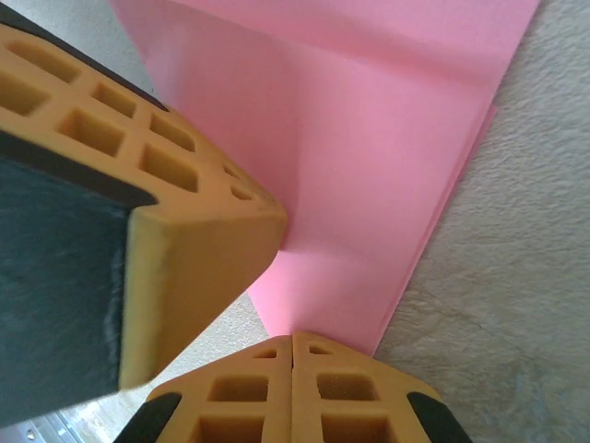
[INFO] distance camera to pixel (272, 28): 2.9 inches
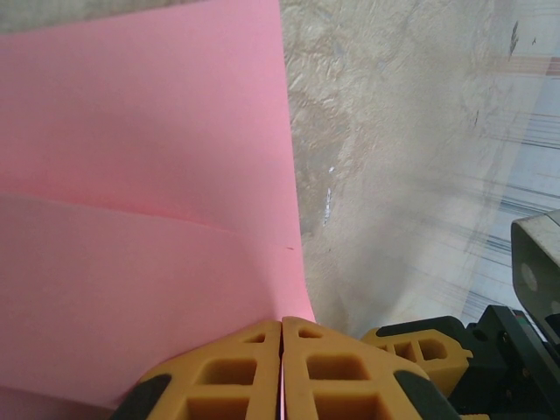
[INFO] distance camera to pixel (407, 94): 5.1 inches
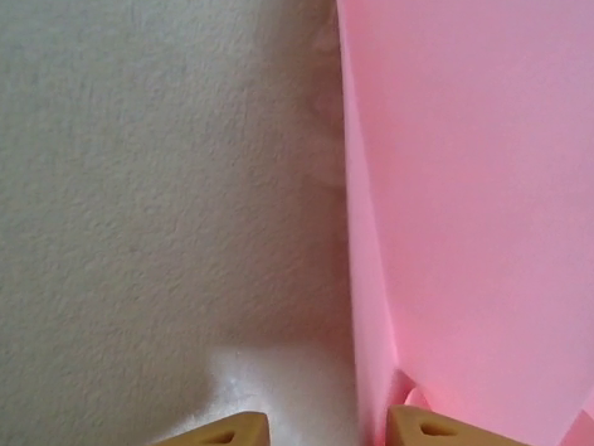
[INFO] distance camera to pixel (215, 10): 3.4 inches
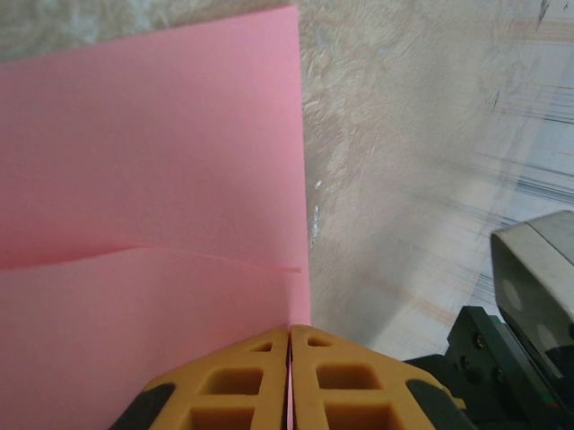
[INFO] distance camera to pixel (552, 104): 19.9 inches
